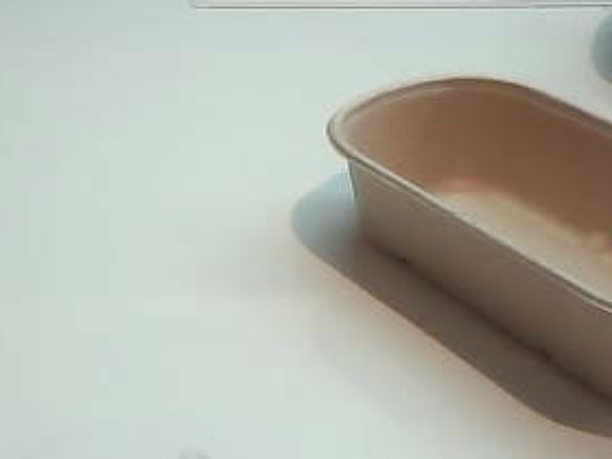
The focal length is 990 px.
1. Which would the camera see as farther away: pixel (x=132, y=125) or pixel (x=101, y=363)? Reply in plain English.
From the camera's viewpoint, the farther of pixel (x=132, y=125) and pixel (x=101, y=363) is pixel (x=132, y=125).
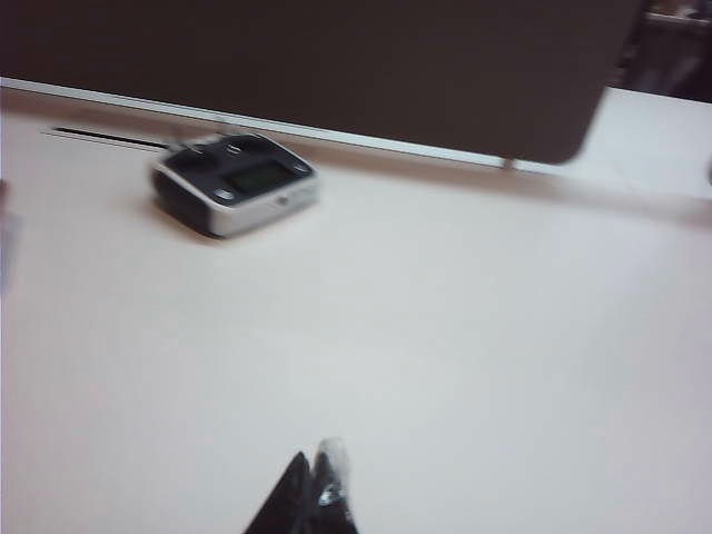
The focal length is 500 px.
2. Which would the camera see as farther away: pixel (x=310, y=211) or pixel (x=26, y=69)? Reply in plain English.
From the camera's viewpoint, the farther of pixel (x=310, y=211) and pixel (x=26, y=69) is pixel (x=26, y=69).
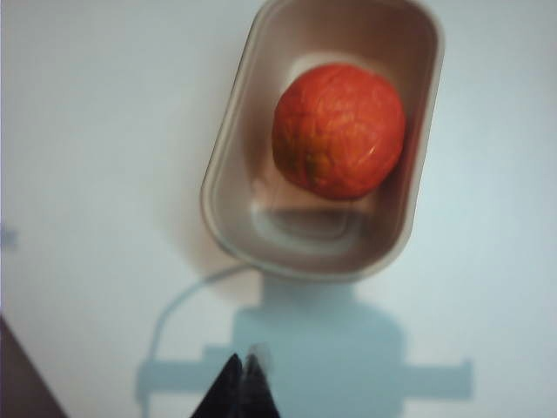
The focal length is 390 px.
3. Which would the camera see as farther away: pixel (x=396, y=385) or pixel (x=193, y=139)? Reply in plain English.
From the camera's viewpoint, the farther of pixel (x=396, y=385) and pixel (x=193, y=139) is pixel (x=193, y=139).
